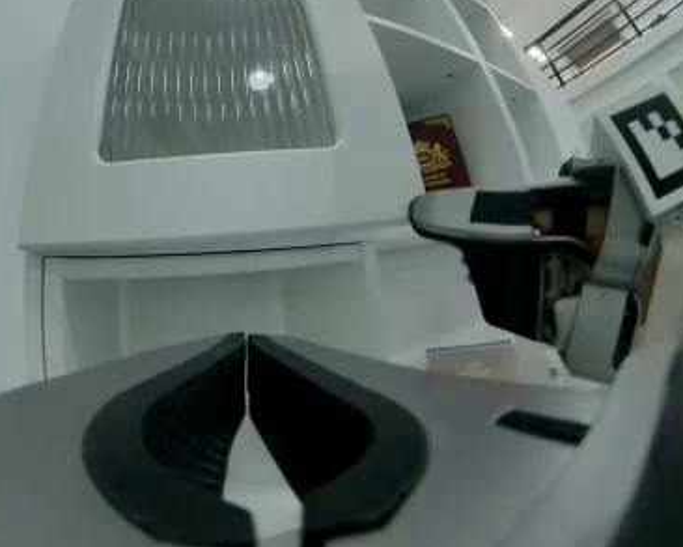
the depth at pixel (185, 271) (mm)? Just the number. 188
How far away from the viewer does pixel (303, 94) sit (mm)? Just the number. 200
Estimate the distance that separates pixel (185, 271) and pixel (45, 204). Measure in mm. Just the number. 116
Relative to the camera, is pixel (402, 372) farther off than pixel (62, 163)? no
Let me check the distance from pixel (172, 36) to pixel (402, 372). Measure in mm. Just the number. 301
How far is pixel (62, 163) located from pixel (258, 71) (mm)? Just the number. 179
